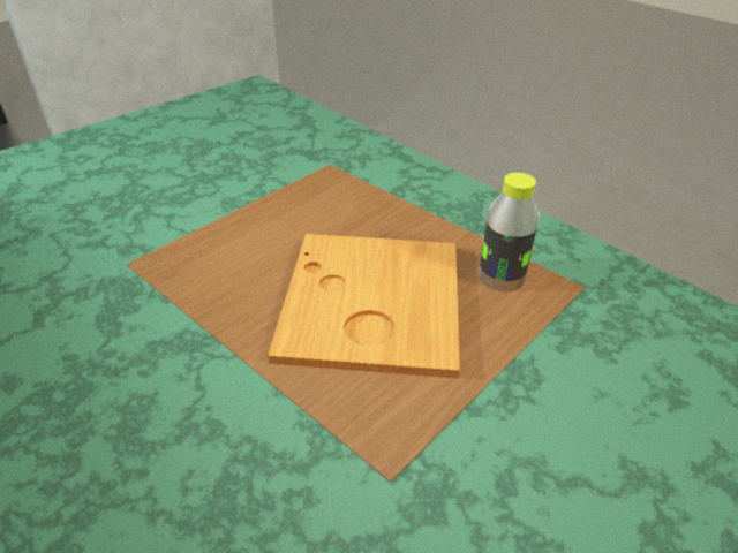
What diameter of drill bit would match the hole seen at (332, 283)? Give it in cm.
2.9
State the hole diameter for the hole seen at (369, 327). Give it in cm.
5.0
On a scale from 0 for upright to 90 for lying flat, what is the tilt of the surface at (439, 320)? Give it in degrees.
90
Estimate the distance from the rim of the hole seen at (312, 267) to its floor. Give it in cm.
0.6
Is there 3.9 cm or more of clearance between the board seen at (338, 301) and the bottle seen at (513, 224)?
No.
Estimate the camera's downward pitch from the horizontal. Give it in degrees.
39
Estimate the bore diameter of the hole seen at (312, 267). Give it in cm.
2.0
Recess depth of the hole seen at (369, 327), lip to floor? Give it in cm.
0.6
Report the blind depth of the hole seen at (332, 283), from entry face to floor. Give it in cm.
0.4
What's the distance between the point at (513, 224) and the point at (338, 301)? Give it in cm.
19.3
